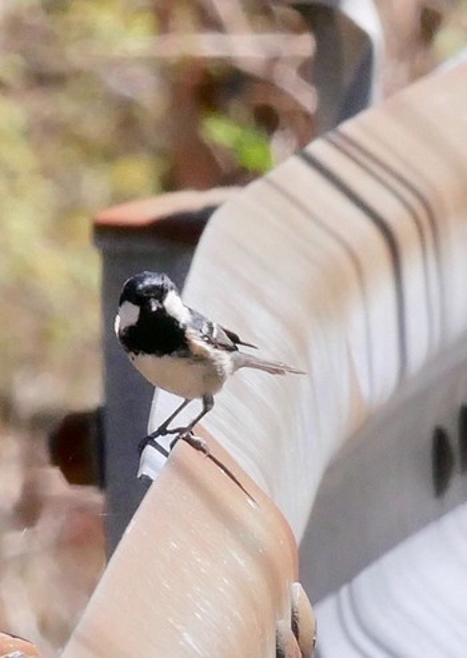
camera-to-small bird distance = 0.942 m
